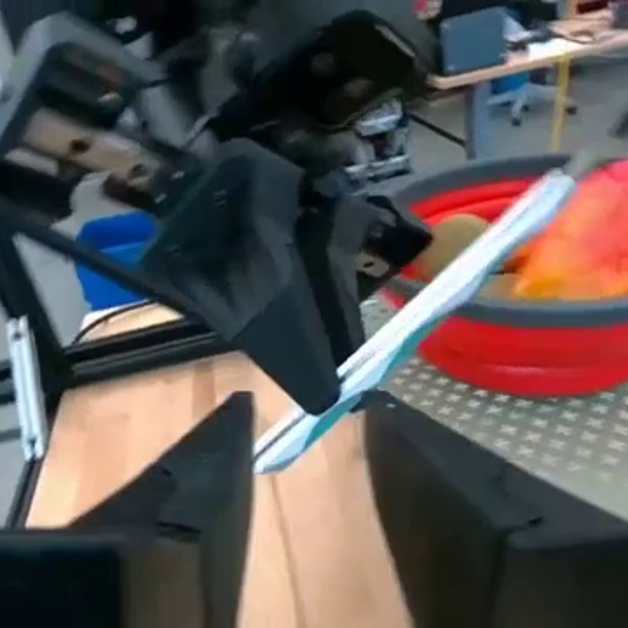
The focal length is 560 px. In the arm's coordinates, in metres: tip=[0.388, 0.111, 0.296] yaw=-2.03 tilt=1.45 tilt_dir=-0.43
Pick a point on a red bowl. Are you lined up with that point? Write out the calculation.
Red bowl: at (541, 360)
Spot straight below the gripper: below the image
Offset right in the image ≈ 0.104 m
Offset up in the image ≈ 0.137 m
Image right, in the arm's axes = (cos(yaw), sin(yaw)) = (cos(-2.03), sin(-2.03)) = (-0.443, -0.896)
Image up, in the arm's axes = (-sin(yaw), cos(yaw)) = (0.896, -0.443)
Move = offset right × image right + offset up × image up = 0.104 × (-0.443, -0.896) + 0.137 × (0.896, -0.443) = (0.077, -0.154) m
New position = tip + move = (0.388, 0.111) + (0.077, -0.154) = (0.465, -0.043) m
Distance to move = √(0.077² + (-0.154)²) = 0.172 m
Lined up (within 0.02 m)? 0.172 ≥ 0.02, so no
